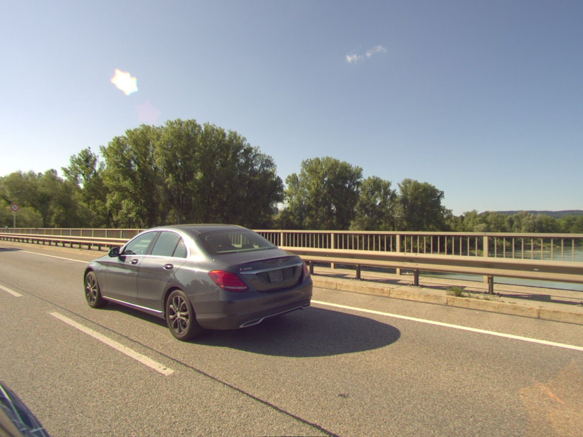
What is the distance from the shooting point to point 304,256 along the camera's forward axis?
174 inches

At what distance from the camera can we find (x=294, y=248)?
484cm

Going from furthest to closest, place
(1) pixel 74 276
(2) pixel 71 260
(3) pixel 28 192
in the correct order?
(3) pixel 28 192 → (2) pixel 71 260 → (1) pixel 74 276

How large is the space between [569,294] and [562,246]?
90cm

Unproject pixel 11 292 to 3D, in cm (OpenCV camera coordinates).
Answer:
(-605, 156, 795)

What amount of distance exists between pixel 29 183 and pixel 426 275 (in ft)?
302

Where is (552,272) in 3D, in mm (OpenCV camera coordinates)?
(3877, 777, 5351)

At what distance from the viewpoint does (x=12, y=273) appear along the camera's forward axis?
11039 millimetres

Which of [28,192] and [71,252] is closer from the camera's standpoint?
[71,252]

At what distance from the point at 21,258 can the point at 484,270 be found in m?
17.9

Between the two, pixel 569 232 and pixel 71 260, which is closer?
pixel 569 232

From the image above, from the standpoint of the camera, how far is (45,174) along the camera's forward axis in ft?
262

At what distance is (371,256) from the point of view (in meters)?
7.36

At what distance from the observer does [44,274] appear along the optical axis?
10.7 m

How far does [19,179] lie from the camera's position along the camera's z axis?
248 feet

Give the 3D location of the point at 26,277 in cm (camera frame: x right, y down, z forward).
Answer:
(-746, 162, 1034)

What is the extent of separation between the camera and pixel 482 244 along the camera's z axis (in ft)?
23.6

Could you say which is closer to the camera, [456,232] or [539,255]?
[539,255]

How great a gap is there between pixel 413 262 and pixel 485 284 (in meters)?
1.52

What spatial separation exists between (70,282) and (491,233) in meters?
9.86

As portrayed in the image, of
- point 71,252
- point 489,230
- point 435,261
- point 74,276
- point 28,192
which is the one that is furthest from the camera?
point 28,192

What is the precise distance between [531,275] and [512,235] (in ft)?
5.27

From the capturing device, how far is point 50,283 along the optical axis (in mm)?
9058
